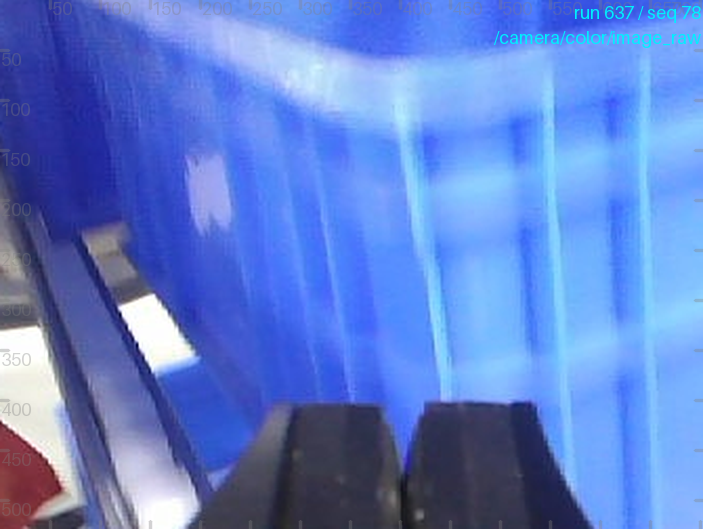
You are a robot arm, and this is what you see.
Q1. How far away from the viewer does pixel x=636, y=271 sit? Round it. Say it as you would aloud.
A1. twenty-six centimetres

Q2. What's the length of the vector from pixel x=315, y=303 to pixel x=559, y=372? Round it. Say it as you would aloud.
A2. eight centimetres

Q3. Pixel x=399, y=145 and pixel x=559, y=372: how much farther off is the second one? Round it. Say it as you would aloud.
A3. four centimetres

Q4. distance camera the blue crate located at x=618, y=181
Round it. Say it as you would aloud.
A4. twenty-five centimetres

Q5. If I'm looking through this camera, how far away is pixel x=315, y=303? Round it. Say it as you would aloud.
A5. thirty-one centimetres

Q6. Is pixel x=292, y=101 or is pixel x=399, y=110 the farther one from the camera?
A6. pixel x=292, y=101

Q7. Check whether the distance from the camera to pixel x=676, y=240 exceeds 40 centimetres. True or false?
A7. false

